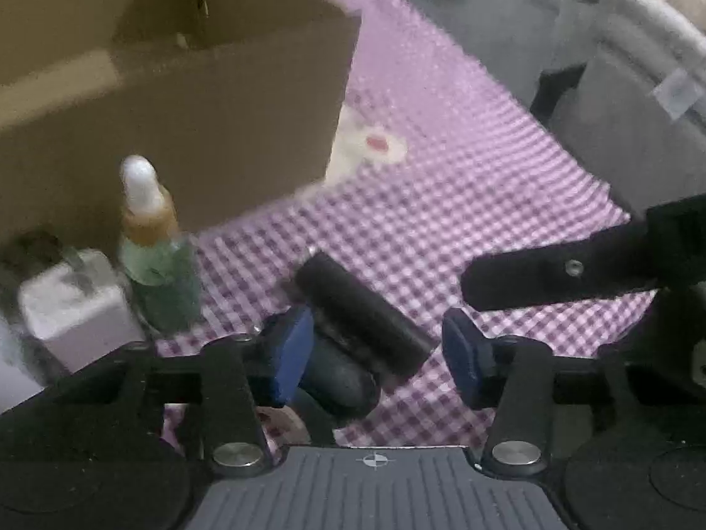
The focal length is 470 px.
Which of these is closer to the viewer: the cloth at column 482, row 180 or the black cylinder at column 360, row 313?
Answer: The black cylinder.
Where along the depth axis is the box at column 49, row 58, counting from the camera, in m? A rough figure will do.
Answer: 0.29m.
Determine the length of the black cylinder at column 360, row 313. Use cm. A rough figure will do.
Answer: 7cm.
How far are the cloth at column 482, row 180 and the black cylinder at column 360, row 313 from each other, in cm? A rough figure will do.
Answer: 14cm.
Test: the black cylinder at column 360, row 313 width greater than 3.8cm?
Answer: No.
